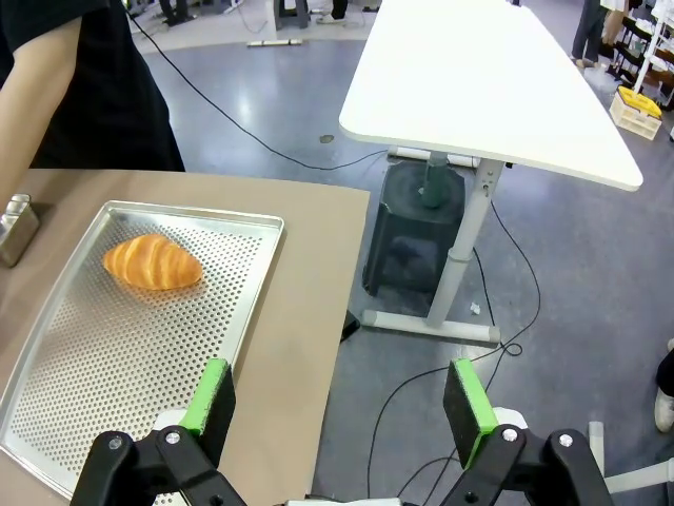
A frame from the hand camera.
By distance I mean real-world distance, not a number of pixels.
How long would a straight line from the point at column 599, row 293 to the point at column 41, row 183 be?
195.8 cm.

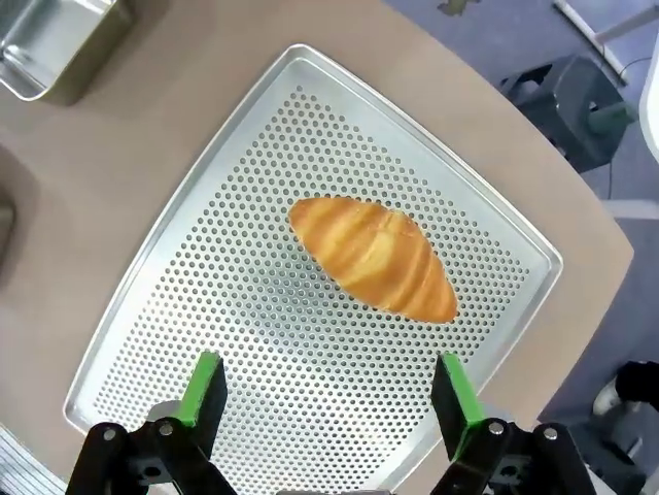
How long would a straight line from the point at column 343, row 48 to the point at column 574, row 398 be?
172.0 cm.

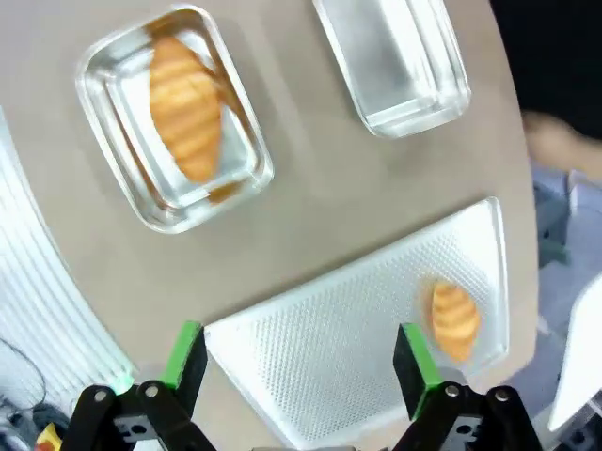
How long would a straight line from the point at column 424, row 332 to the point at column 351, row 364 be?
11.4 cm.

